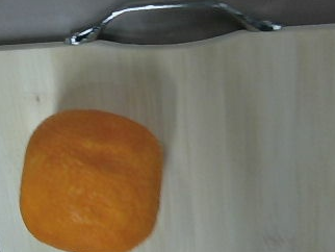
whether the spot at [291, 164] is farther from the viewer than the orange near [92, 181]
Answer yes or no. yes
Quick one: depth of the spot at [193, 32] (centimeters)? about 25.6 cm
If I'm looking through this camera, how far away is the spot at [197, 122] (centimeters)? about 26.8 cm
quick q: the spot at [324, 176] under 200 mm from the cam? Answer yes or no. no
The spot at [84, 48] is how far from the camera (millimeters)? about 256 mm
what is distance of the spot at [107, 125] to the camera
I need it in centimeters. about 22.5 cm
